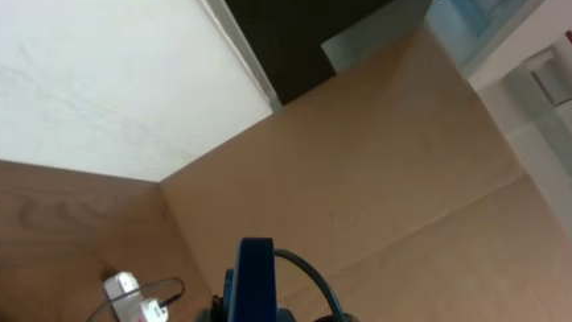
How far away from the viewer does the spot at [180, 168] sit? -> 111.3 centimetres
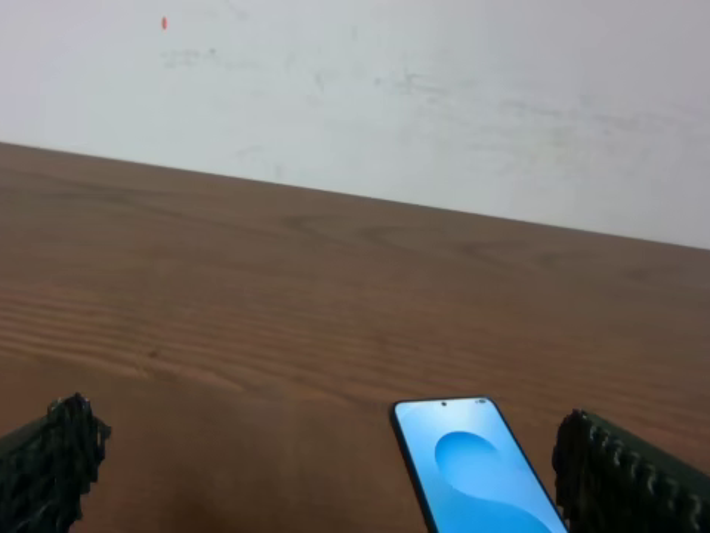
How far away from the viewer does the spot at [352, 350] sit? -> 36.8 centimetres
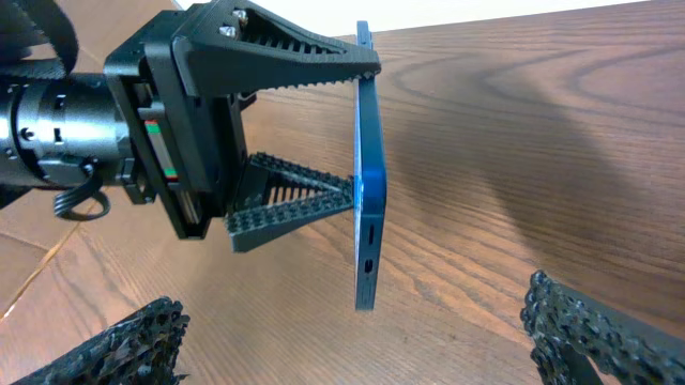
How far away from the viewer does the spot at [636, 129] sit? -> 27.7 centimetres
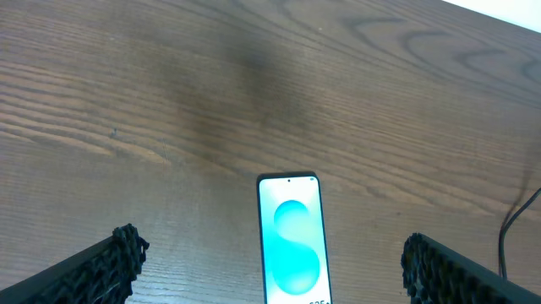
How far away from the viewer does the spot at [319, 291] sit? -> 30.4 centimetres
